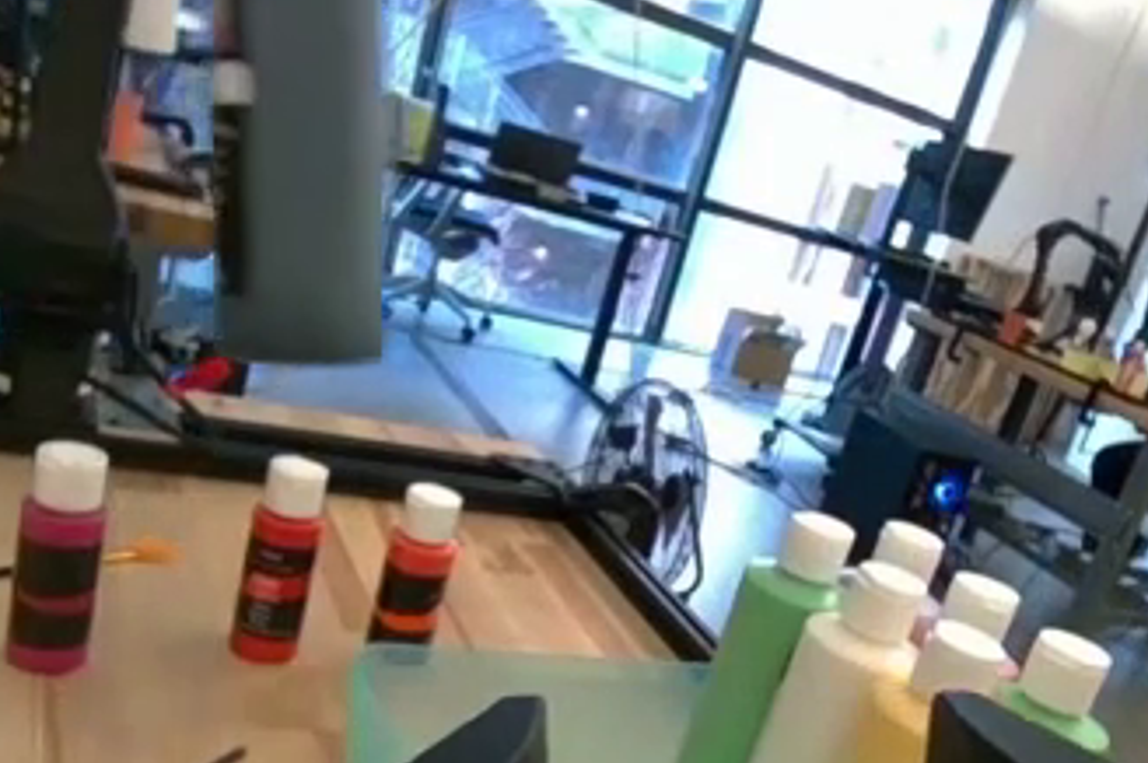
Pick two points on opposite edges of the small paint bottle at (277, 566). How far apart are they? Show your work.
Physical size ≈ 10.1 cm
Edge pixels: (258, 659), (301, 460)
Size in the image = √((301 - 258)² + (659 - 460)²) = 204 px
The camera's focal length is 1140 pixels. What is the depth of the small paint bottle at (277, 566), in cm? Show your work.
Distance = focal length · physical size / size in the image = 1140 · 10.1 / 204 = 56.4 cm
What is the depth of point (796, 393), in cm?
533.1
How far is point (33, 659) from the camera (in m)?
0.49
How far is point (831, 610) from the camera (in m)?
0.46
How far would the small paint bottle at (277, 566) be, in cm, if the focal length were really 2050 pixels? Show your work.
Distance = focal length · physical size / size in the image = 2050 · 10.1 / 204 = 101.5 cm
